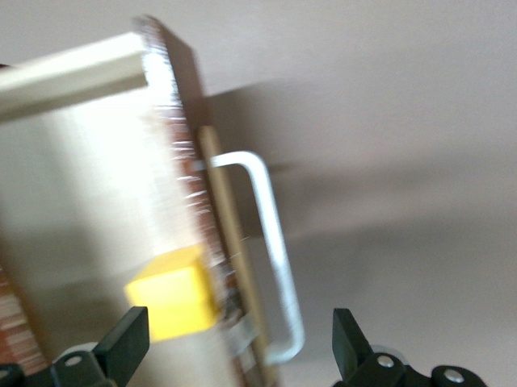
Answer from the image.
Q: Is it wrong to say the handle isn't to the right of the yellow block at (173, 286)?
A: yes
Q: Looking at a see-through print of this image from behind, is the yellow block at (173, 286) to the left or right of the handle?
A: right
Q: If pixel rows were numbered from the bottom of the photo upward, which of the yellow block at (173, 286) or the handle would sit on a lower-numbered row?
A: the handle
